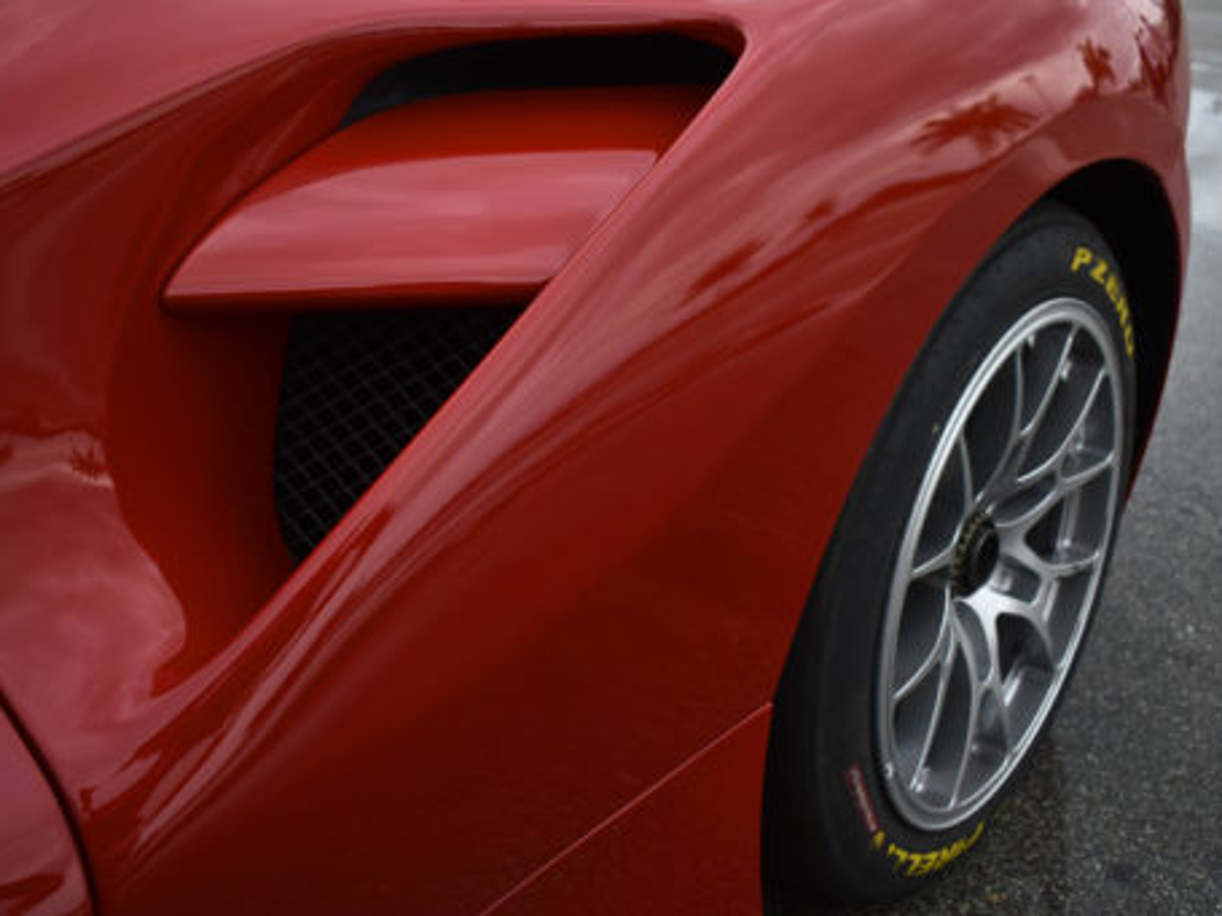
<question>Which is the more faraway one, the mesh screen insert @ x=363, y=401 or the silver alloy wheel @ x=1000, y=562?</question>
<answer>The silver alloy wheel</answer>
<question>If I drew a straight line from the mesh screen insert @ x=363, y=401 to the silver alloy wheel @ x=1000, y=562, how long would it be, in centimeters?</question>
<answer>75.1 cm</answer>
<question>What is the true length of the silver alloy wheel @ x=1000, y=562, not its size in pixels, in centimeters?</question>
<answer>53.0 cm</answer>
